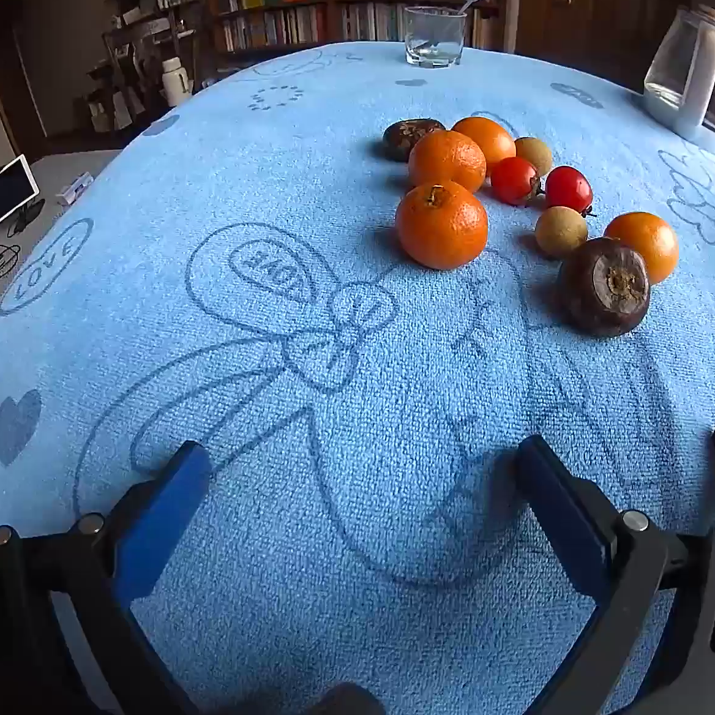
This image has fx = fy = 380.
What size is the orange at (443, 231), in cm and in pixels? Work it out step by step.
Actual size ≈ 3.6 cm
Edge pixels: (431, 182), (453, 268)
Size in pixels = √((453 − 431)² + (268 − 182)²) = 89 px
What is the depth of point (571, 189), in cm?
16.5
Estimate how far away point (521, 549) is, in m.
0.088
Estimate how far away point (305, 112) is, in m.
0.257
